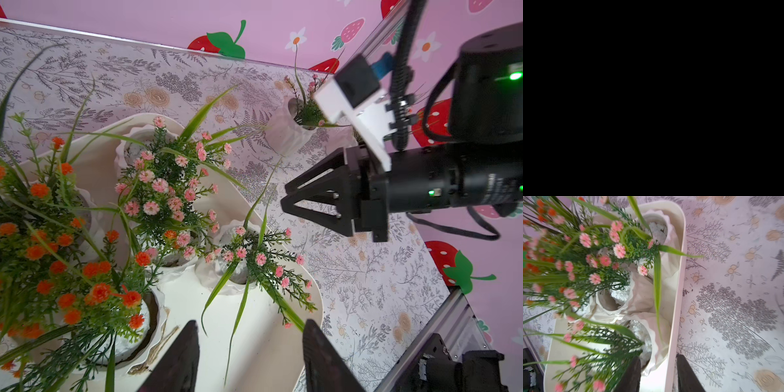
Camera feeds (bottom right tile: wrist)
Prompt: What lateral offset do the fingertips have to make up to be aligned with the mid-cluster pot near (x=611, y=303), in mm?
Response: left 90 mm

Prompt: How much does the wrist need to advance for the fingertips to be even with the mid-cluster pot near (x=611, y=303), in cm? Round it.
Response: 13 cm

